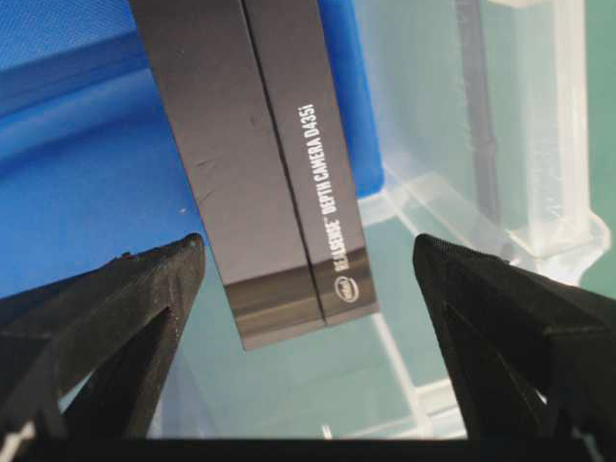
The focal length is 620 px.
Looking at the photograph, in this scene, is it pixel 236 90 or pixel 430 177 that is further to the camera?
pixel 430 177

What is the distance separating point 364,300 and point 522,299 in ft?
0.391

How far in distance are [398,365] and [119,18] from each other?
0.176 meters

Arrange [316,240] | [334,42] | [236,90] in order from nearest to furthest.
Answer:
[236,90] → [316,240] → [334,42]

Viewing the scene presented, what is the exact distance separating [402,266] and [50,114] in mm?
166

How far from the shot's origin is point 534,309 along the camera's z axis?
0.340 feet

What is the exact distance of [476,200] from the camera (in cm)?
23.2

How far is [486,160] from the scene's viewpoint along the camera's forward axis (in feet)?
0.713

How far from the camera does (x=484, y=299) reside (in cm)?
11.5

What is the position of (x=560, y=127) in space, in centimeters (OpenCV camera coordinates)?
(6.7, -2.7, 16.5)

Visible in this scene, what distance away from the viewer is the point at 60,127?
0.269m

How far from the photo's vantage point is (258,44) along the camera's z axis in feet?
0.594

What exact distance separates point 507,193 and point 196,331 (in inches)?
5.77

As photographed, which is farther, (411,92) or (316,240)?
(411,92)

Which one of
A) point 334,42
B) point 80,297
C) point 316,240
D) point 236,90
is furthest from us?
point 334,42

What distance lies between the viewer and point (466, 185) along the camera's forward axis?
24.0 cm

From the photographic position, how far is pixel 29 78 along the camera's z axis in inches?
10.10

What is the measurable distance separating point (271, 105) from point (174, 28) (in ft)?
0.118

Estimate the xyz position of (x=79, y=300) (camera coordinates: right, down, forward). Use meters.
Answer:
(-0.041, 0.012, 0.110)

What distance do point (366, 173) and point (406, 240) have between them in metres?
0.042

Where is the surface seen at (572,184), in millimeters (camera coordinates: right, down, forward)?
(73, -13, 171)

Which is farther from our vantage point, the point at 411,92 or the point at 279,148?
the point at 411,92

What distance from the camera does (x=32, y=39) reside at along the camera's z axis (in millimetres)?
248
